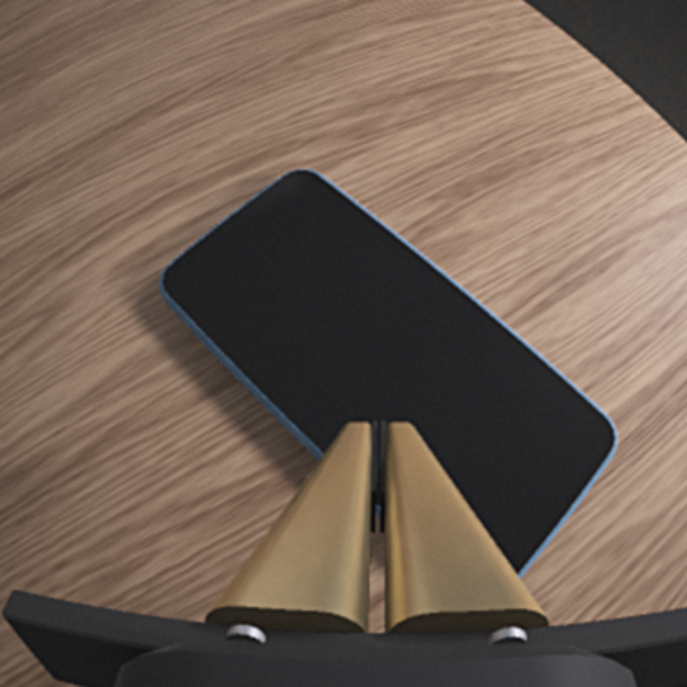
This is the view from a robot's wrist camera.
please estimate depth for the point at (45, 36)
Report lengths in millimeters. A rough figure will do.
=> 258 mm.
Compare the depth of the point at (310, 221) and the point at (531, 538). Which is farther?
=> The point at (310, 221).
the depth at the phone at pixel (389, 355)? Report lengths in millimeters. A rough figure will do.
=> 172 mm.
